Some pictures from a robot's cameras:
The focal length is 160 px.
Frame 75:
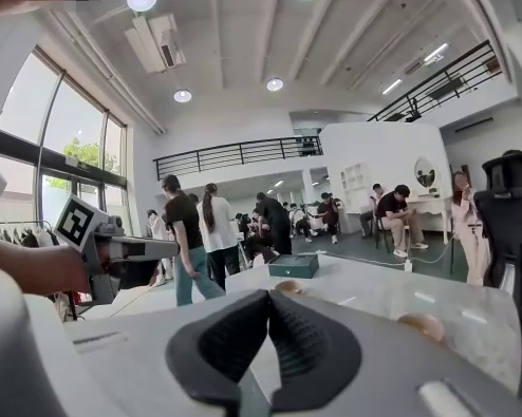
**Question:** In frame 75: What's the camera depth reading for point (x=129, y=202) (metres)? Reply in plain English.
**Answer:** The distance from the camera to point (x=129, y=202) is 3.81 meters.

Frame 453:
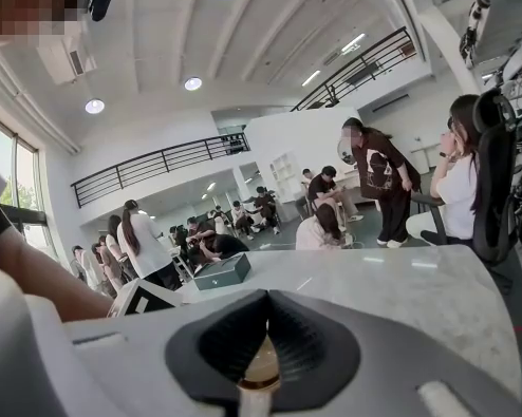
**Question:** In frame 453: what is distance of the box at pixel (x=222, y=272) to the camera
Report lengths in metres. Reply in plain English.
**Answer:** The box at pixel (x=222, y=272) appears at a camera distance of 0.66 meters.

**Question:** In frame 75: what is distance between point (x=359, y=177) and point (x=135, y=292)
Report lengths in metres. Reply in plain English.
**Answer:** The distance of point (x=359, y=177) from point (x=135, y=292) is about 6.04 meters.

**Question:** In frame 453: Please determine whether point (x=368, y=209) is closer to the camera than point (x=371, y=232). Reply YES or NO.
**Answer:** NO

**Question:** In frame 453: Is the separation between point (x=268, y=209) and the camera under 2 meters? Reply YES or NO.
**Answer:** NO

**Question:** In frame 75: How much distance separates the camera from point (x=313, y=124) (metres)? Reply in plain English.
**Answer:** Measured from the camera, point (x=313, y=124) is 6.81 meters away.

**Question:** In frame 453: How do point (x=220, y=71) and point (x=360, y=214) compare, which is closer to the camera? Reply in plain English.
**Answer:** Between point (x=220, y=71) and point (x=360, y=214), the lens is nearest to point (x=360, y=214).

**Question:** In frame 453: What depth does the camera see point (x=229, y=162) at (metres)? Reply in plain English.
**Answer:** The distance between the camera and point (x=229, y=162) comes out to 5.56 meters.

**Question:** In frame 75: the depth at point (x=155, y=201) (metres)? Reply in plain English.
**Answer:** Point (x=155, y=201) is at a depth of 4.83 meters.

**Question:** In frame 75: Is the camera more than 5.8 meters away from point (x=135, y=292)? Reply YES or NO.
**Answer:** NO

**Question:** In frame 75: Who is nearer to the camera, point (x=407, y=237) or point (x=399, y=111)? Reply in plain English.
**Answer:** Of point (x=407, y=237) and point (x=399, y=111), the camera is closer to point (x=407, y=237).

